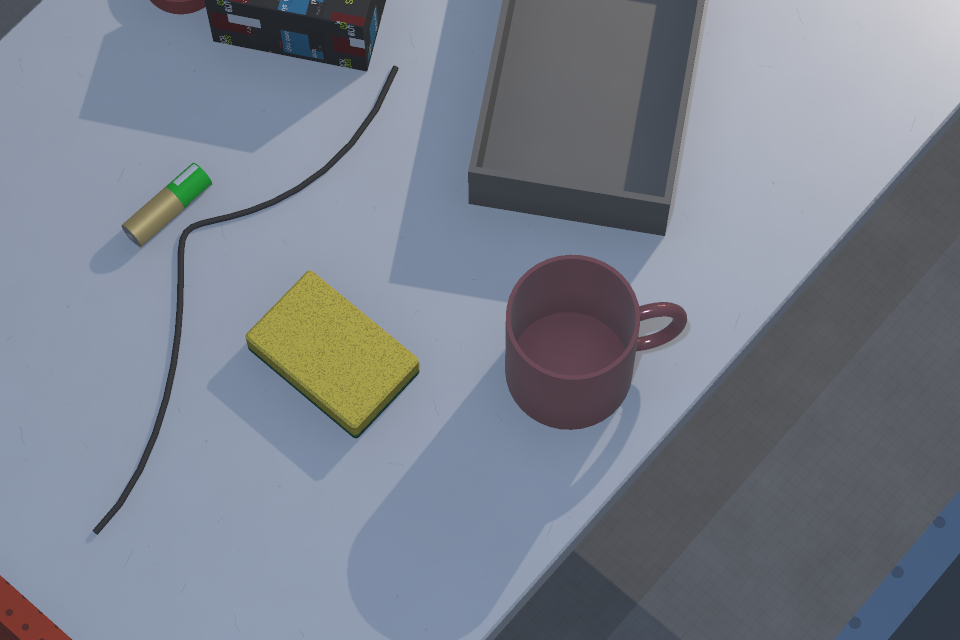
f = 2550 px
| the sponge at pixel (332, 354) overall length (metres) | 0.11 |
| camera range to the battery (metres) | 1.83 |
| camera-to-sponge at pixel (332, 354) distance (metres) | 1.78 |
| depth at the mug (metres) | 1.81 |
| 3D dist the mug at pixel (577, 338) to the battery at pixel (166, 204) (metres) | 0.31 |
